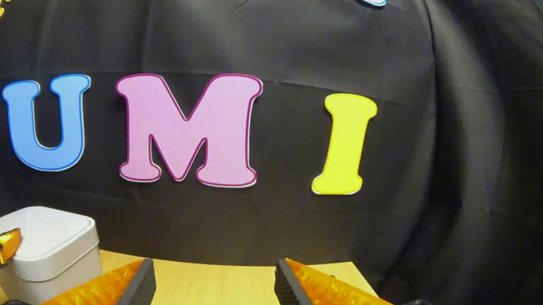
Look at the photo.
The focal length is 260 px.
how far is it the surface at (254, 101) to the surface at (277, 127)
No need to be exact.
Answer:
3 in
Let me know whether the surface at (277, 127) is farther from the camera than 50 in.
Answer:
No
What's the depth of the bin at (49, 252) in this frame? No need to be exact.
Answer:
9 in
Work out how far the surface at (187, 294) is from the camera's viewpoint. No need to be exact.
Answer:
21 in
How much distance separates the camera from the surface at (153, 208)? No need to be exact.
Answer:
24 in
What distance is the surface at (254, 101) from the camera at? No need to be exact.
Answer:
23 in
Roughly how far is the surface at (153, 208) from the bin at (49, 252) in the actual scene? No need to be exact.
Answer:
15 in
